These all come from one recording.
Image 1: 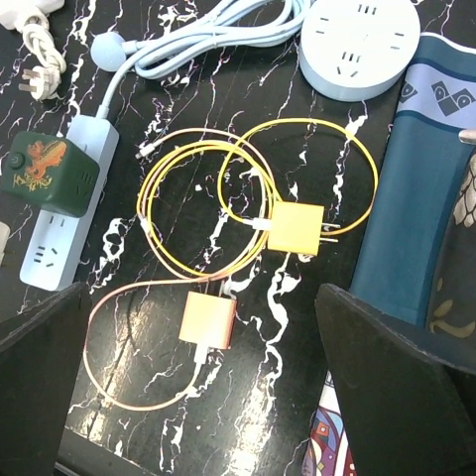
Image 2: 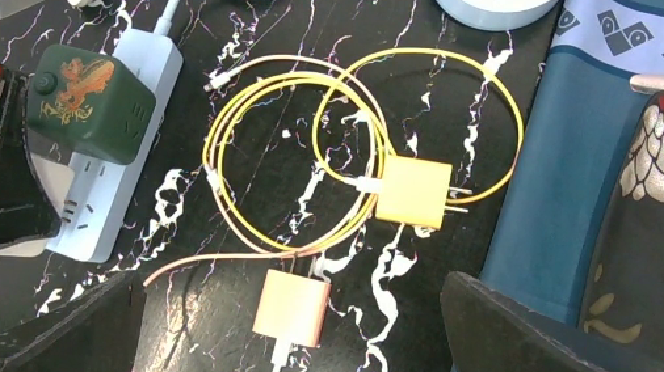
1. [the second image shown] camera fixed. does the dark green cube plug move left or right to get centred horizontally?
Right.
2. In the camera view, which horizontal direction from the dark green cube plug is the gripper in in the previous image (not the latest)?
Right.
